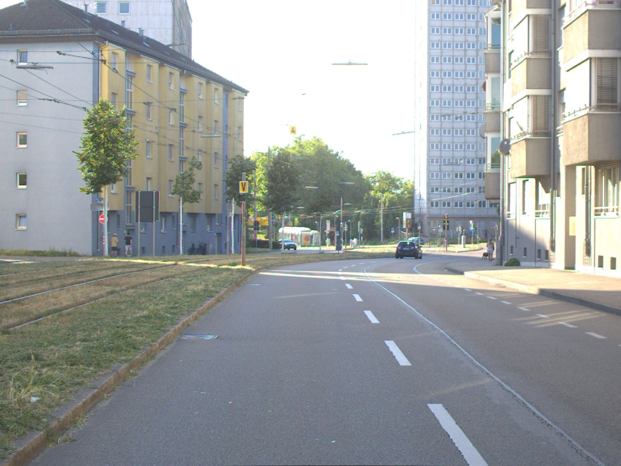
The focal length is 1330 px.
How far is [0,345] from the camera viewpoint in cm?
1597

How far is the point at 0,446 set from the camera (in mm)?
8329

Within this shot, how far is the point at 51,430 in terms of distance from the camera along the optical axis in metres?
9.08

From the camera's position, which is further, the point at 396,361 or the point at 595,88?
the point at 595,88

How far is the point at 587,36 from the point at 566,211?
30.4 feet

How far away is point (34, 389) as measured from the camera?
1091 cm

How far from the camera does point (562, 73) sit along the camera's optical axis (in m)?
45.2

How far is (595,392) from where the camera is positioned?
12138 mm

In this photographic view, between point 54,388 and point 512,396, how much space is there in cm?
401

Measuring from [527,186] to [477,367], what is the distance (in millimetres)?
39968

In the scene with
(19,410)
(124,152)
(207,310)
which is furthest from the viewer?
(124,152)

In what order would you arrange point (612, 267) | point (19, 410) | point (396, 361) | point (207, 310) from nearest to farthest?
point (19, 410) → point (396, 361) → point (207, 310) → point (612, 267)

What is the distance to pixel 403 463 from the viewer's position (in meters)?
8.47

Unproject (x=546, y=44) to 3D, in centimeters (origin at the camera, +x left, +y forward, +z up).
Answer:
(-804, 4526, 639)

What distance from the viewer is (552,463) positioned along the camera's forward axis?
8520 millimetres

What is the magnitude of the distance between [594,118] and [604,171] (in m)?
3.43

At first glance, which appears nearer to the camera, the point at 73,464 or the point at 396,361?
the point at 73,464

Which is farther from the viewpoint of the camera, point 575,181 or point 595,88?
point 575,181

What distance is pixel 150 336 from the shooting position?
1640cm

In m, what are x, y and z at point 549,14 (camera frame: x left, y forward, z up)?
(-8.16, 45.19, 7.40)

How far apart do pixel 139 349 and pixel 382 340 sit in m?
4.21

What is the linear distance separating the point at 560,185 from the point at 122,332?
3156 cm

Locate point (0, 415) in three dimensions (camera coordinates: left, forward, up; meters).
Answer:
(2.23, 9.59, -1.30)
